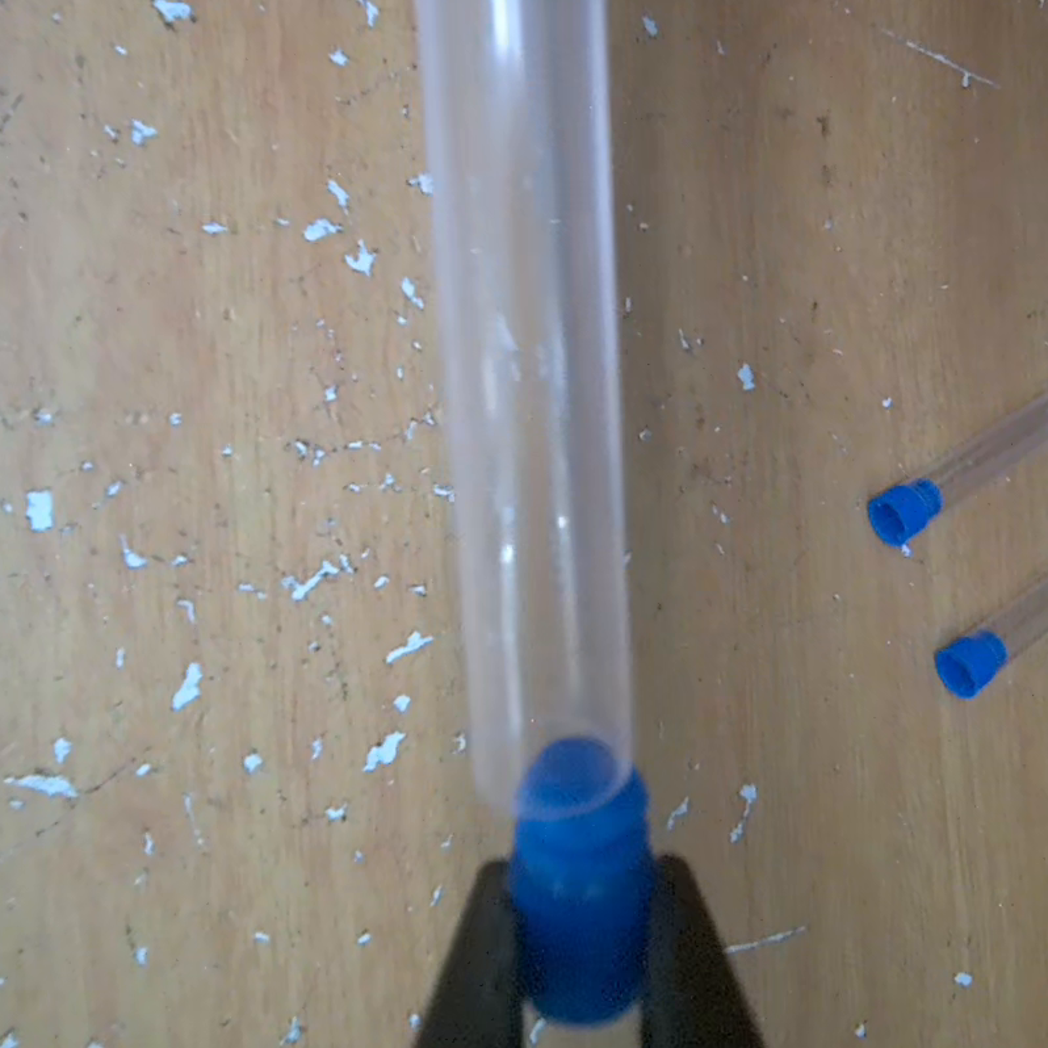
Input: Report the longest visible dimension of the bright blue stopper. In cm, please. Leave out the unit.
Output: 2.7
Input: Find the true width of the bright blue stopper. In cm, please. Leave out the unit.
Output: 1.4
Input: Work out how far the bright blue stopper is from the camera's viewpoint. In cm, please. Leave out the unit.
Output: 8.3
